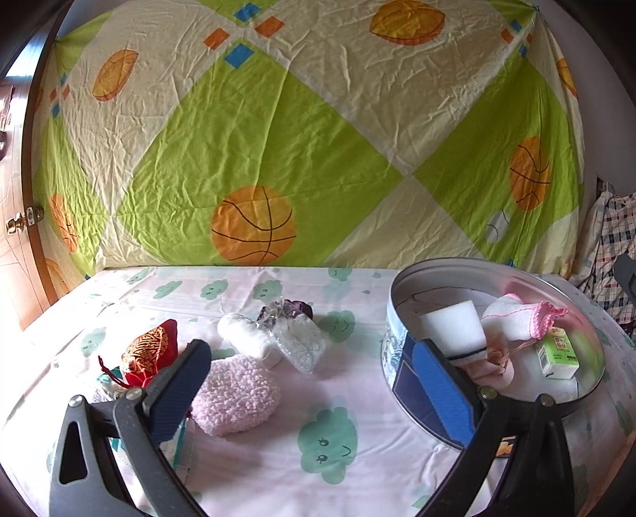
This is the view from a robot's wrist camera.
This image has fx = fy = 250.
[request] Tell me the distance from the viewpoint to pixel (245,475).
A: 7.9 inches
B: 13.1 inches
C: 4.7 inches
D: 21.7 inches
[reply] C: 4.7 inches
[request] Say which is nearer to the lens: pixel (340,162) or pixel (299,306).
A: pixel (340,162)
B: pixel (299,306)
[reply] B: pixel (299,306)
[request] I'd like the distance from the camera to pixel (487,164).
A: 12.8 inches
B: 24.2 inches
[reply] A: 12.8 inches
[request] Checking: how far is pixel (201,289) from my camera right now?
A: 14.8 inches
B: 4.9 inches
C: 8.5 inches
D: 2.8 inches
[reply] A: 14.8 inches
